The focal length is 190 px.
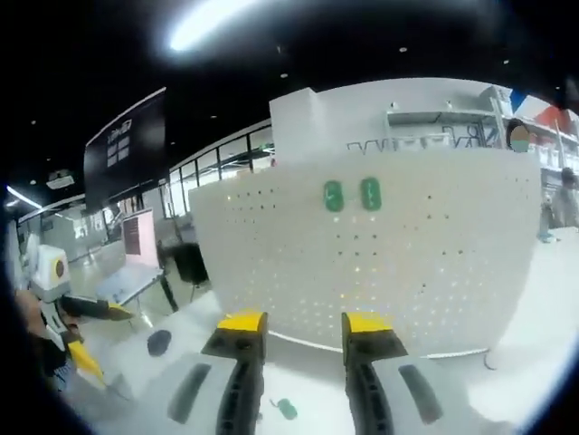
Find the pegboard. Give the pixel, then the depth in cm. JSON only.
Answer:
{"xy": [434, 272], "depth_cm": 21.8}

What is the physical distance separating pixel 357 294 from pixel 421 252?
4.67 inches

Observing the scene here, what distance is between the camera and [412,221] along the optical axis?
0.725 feet

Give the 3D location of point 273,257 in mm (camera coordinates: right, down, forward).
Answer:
(-50, 64, 337)

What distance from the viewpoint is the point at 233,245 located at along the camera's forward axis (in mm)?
380

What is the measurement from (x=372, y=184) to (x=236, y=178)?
0.236m

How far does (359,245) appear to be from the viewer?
26.2cm

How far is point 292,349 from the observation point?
351 mm

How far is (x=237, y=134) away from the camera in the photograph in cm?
388.7

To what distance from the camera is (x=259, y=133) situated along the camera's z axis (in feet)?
12.147

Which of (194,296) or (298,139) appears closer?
(194,296)

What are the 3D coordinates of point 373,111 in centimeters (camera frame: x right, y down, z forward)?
(100.2, -154.4, 222.9)

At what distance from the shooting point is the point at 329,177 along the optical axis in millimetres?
258

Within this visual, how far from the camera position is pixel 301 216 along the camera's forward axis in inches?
11.48

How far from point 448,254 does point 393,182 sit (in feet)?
0.421

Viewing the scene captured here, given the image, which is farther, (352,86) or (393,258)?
(352,86)

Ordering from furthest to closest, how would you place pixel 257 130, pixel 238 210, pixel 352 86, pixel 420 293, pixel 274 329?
pixel 257 130
pixel 352 86
pixel 274 329
pixel 238 210
pixel 420 293

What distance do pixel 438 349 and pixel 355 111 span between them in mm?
2835
